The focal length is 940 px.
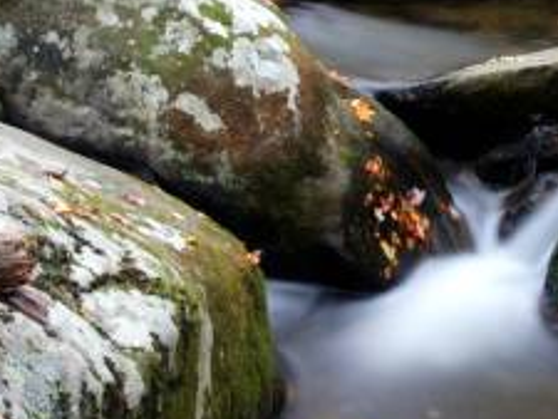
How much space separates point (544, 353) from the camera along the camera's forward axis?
17.3 ft

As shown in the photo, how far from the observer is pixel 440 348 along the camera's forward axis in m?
5.30

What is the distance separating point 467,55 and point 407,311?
3576 millimetres

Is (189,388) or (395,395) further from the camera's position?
(395,395)

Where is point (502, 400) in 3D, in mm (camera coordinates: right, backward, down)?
(1180, -4942, 1009)

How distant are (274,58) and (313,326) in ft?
4.99

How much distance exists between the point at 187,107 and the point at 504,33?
4829 mm

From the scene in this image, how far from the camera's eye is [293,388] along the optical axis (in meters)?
5.00

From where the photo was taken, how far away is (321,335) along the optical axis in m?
5.31

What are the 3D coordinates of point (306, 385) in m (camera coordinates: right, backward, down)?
(0.15, -5.03, 0.91)

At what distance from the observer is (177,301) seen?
3.70 m

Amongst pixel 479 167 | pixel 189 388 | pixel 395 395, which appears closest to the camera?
pixel 189 388

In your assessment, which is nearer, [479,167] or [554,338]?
[554,338]

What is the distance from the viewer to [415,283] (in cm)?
568

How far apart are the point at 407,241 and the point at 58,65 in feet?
7.37

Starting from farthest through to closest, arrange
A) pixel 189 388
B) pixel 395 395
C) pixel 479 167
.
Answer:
1. pixel 479 167
2. pixel 395 395
3. pixel 189 388

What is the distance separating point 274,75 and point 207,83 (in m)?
0.38

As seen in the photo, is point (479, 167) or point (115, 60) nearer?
point (115, 60)

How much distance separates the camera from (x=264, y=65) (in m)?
5.24

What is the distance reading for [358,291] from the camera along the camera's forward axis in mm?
5540

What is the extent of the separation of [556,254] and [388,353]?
1330 mm

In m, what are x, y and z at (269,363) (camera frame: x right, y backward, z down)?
(-0.03, -4.63, 0.73)

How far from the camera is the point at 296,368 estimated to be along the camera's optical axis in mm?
5122
